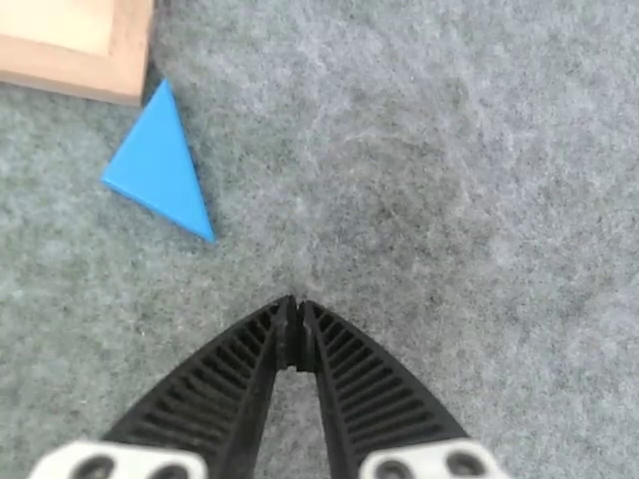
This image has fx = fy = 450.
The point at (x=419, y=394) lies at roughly 92 mm from the camera.
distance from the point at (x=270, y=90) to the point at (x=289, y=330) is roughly 82 mm
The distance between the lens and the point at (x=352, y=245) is 158 mm.
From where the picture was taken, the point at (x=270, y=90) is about 153 mm away.
